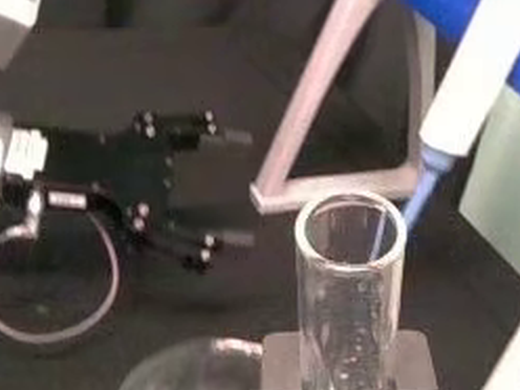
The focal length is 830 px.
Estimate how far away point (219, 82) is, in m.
0.85
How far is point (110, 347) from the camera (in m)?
0.52
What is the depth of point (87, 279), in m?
0.57
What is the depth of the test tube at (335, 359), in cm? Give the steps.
Real size: about 1.5 cm
Endpoints: (302, 359), (393, 359)
Apparent size = 393 - 302 = 91 px
Distance = focal length * real size / apparent size = 830 * 1.5 / 91 = 13.7 cm
